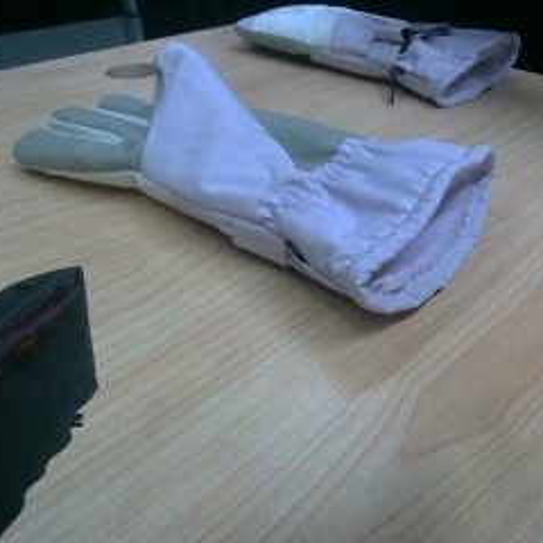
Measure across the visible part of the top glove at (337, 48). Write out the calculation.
Real size ≈ 24.3 cm
Endpoints: (237, 33), (506, 73)
Size in the image = √((506 − 237)² + (73 − 33)²) = 272 px
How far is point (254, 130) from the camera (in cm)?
22.1
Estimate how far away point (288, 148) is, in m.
0.24
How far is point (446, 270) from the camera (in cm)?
19.3
